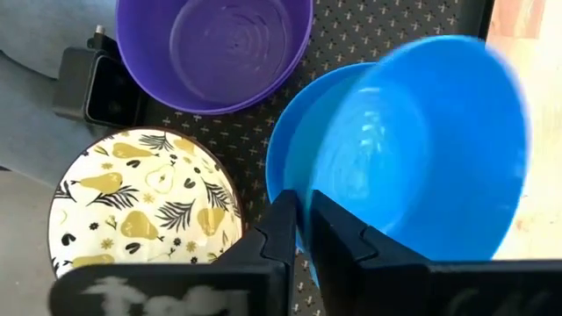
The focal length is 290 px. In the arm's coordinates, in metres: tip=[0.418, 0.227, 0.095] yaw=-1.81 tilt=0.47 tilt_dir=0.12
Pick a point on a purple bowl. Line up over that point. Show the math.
Purple bowl: at (216, 43)
Spot straight below the gripper: (318, 193)
Gap right in the picture ≈ -0.072 m
Gap up in the picture ≈ 0.110 m
Picture right, in the arm's axes = (cos(yaw), sin(yaw)) = (cos(-1.81), sin(-1.81)) = (-0.237, -0.972)
Picture up, in the arm's axes = (-sin(yaw), cos(yaw)) = (0.972, -0.237)
Move = gap right × picture right + gap up × picture up = -0.072 × (-0.237, -0.972) + 0.110 × (0.972, -0.237) = (0.124, 0.044) m
Goal = tip + move = (0.418, 0.227) + (0.124, 0.044) = (0.542, 0.271) m
Distance to move = √(0.124² + 0.044²) = 0.132 m
Lined up before the move (within 0.02 m)? 0.132 ≥ 0.02, so no
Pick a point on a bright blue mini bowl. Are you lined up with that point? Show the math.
Bright blue mini bowl: at (421, 149)
Spot straight below the gripper: (318, 193)
Gap right in the picture ≈ 0.057 m
Gap up in the picture ≈ 0.026 m
Picture right, in the arm's axes = (cos(yaw), sin(yaw)) = (cos(-1.81), sin(-1.81)) = (-0.237, -0.972)
Picture up, in the arm's axes = (-sin(yaw), cos(yaw)) = (0.972, -0.237)
Move = gap right × picture right + gap up × picture up = 0.057 × (-0.237, -0.972) + 0.026 × (0.972, -0.237) = (0.012, -0.062) m
Goal = tip + move = (0.418, 0.227) + (0.012, -0.062) = (0.430, 0.165) m
Distance to move = √(0.012² + (-0.062)²) = 0.063 m
Lined up (within 0.02 m)? 0.063 ≥ 0.02, so no
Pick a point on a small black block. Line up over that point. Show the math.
Small black block: at (97, 83)
Spot straight below the gripper: (318, 193)
Gap right in the picture ≈ -0.131 m
Gap up in the picture ≈ 0.069 m
Picture right, in the arm's axes = (cos(yaw), sin(yaw)) = (cos(-1.81), sin(-1.81)) = (-0.237, -0.972)
Picture up, in the arm's axes = (-sin(yaw), cos(yaw)) = (0.972, -0.237)
Move = gap right × picture right + gap up × picture up = -0.131 × (-0.237, -0.972) + 0.069 × (0.972, -0.237) = (0.098, 0.111) m
Goal = tip + move = (0.418, 0.227) + (0.098, 0.111) = (0.516, 0.338) m
Distance to move = √(0.098² + 0.111²) = 0.148 m
Lined up before the move (within 0.02 m)? 0.148 ≥ 0.02, so no
